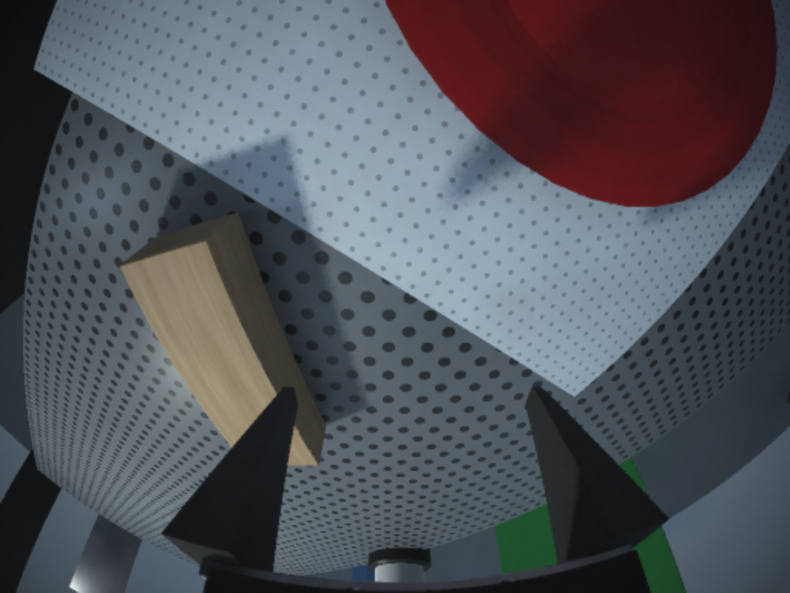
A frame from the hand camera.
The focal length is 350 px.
### Distance from the end of the fingers to the block, please.
1: 3.7 inches
2: 17.9 inches
3: 8.1 inches
4: 1.7 inches
1

### How far is point [70, 85] from the fingertips, broken down into sideways, up-down and forward-back?
1: right by 7.5 inches, up by 5.8 inches and forward by 2.5 inches
2: left by 7.5 inches, up by 5.8 inches and forward by 2.5 inches
3: left by 7.5 inches, down by 5.8 inches and forward by 2.5 inches
4: right by 7.5 inches, down by 5.8 inches and forward by 2.5 inches
2

### Gripper-to-point [468, 240] alignment offset, please.
1: right by 1.1 inches and up by 1.6 inches
2: left by 1.1 inches and down by 1.6 inches
3: right by 1.1 inches and down by 1.6 inches
4: left by 1.1 inches and up by 1.6 inches
1

### What direction, left or right, puts the gripper in line with point [199, 368]?
1: right
2: left
2

